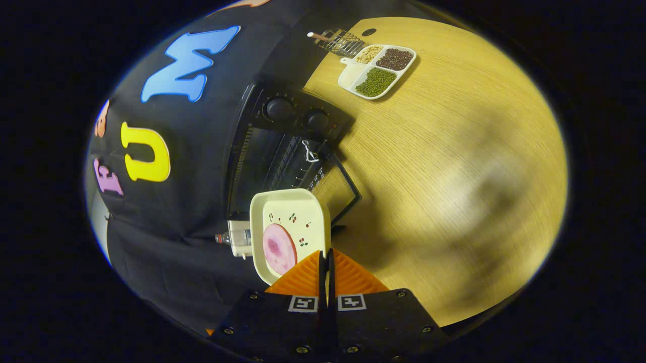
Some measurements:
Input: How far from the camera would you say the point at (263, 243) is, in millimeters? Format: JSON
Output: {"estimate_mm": 234}
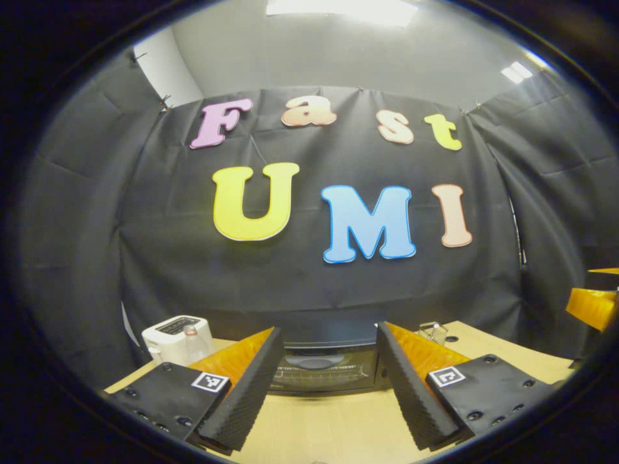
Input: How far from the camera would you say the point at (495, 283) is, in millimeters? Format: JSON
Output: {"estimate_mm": 681}
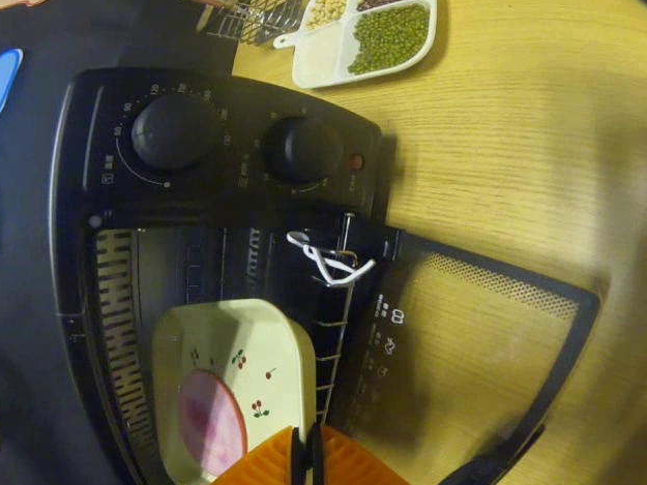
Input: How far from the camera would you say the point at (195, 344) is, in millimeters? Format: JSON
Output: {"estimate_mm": 196}
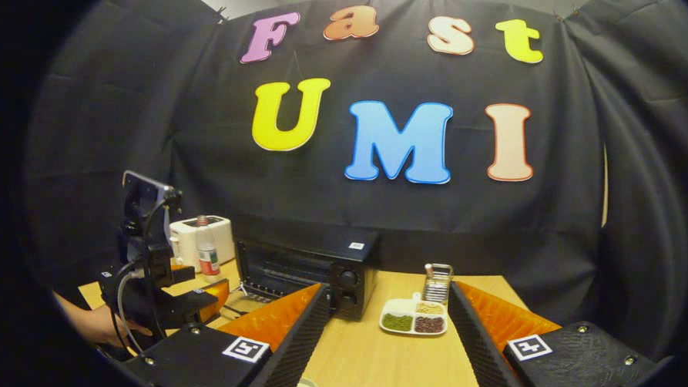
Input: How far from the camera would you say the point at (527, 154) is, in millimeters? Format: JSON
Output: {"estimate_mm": 665}
